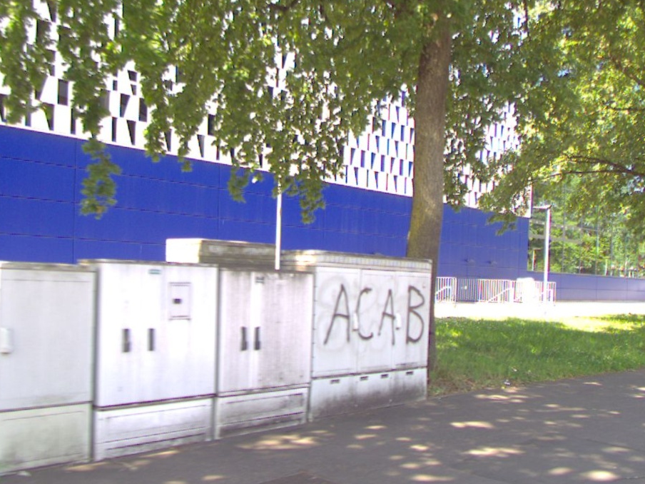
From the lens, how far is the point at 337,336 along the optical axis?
23.4 ft

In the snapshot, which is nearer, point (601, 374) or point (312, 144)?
point (601, 374)

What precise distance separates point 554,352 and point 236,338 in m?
10.0

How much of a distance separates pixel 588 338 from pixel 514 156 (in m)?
4.74

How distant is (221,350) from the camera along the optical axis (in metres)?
6.00

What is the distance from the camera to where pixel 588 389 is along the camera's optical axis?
9.96m

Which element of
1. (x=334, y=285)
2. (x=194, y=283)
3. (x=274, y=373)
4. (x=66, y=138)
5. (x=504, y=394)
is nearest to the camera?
(x=194, y=283)

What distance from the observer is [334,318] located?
23.3 feet

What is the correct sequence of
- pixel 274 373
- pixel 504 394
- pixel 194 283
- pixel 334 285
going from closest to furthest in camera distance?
pixel 194 283 → pixel 274 373 → pixel 334 285 → pixel 504 394

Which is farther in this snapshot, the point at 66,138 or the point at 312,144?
the point at 66,138

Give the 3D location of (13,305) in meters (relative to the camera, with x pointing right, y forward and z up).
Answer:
(-2.10, 4.61, -0.41)

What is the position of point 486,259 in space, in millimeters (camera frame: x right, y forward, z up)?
(8673, 39202, -964)

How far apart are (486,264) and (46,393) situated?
36.0 metres

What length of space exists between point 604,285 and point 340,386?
48071 mm

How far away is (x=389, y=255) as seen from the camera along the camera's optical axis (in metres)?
7.76

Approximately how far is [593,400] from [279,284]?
4671 mm

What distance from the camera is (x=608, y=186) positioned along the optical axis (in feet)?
67.1

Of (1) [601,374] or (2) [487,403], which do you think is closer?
(2) [487,403]

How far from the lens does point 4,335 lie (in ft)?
14.9

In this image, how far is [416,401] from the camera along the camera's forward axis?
8101mm

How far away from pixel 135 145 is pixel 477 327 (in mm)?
11705

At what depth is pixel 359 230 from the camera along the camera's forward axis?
31047 mm

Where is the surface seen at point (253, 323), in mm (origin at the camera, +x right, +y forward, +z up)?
(-616, 6236, -694)
